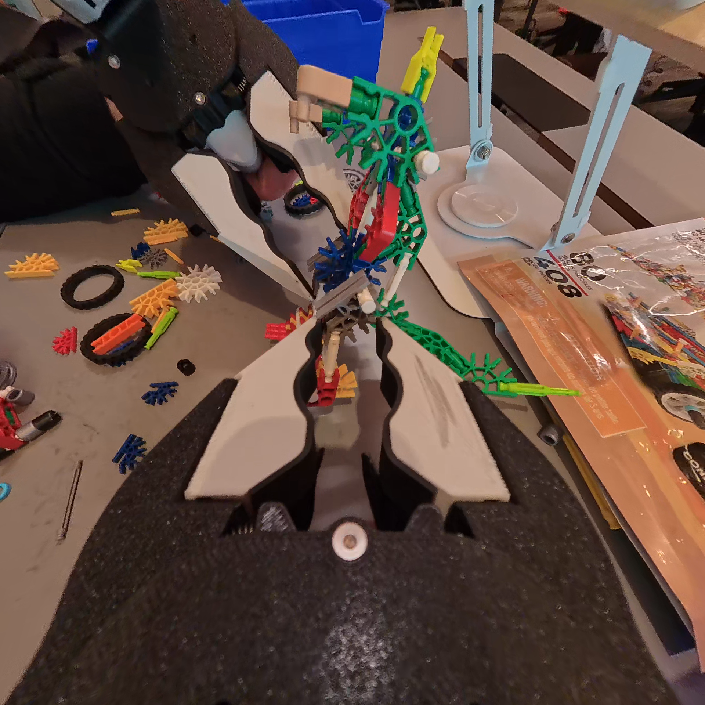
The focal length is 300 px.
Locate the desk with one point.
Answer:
(210,382)

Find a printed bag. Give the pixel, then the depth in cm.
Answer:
(595,343), 19.7 cm

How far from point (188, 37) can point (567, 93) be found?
526mm

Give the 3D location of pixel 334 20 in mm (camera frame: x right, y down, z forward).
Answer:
(-17, -322, 287)

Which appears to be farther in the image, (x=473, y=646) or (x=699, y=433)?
(x=699, y=433)

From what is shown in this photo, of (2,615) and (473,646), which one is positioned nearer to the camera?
(473,646)

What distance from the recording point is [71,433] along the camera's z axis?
0.616 ft

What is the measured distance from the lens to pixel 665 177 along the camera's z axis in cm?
31.8

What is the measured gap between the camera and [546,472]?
6.8 centimetres

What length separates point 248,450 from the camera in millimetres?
72

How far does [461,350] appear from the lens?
0.21 metres

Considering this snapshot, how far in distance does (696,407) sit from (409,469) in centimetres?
22.8

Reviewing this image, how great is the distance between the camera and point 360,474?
174 millimetres

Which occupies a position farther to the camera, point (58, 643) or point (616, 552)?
point (616, 552)

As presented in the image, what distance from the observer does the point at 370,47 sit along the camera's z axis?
316 millimetres

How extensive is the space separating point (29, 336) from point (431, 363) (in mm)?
300

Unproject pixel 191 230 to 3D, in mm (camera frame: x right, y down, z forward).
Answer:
(-150, -114, 276)

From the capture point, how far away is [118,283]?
244 millimetres

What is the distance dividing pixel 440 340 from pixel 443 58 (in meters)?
0.59
